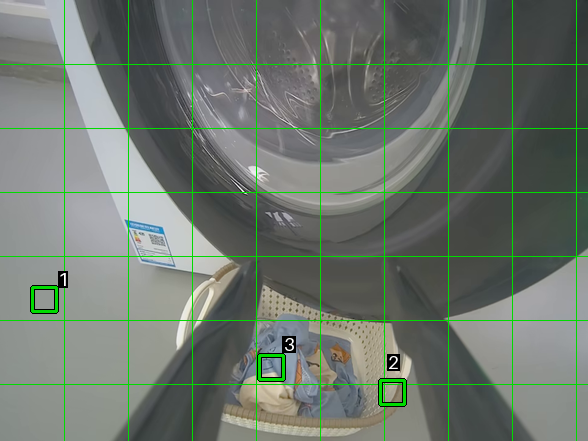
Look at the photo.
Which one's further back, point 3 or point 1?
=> Point 1 is farther.
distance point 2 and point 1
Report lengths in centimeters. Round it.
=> approx 57 cm
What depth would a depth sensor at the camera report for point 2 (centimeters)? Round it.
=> Somewhere near 35 cm.
